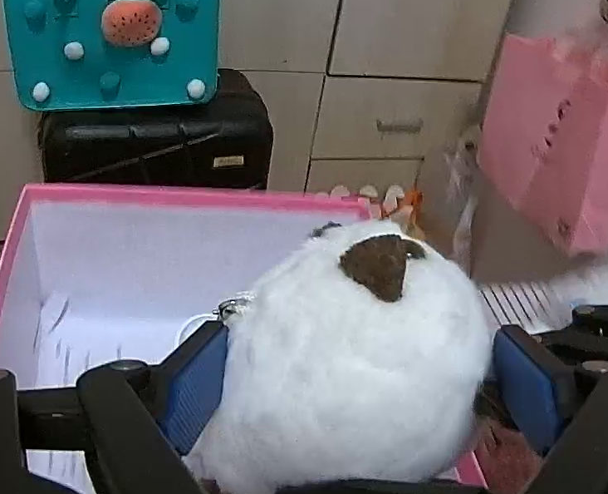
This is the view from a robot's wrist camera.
Given the round white plush toy at (351,368) and the spot at pixel (521,260), return the one closer to the camera. round white plush toy at (351,368)
Please tell me the depth of the open pink box at (85,210) as seen from the camera. (Unit: cm) Number only. 32.9
Distance of the spot at pixel (605,71) from the lens, in cm? Number only. 77.8
Looking at this photo, what's the depth of the spot at pixel (283,471), in cm? Number only. 12.3
What's the depth to the spot at pixel (143,159), in cm? Number only. 84.6
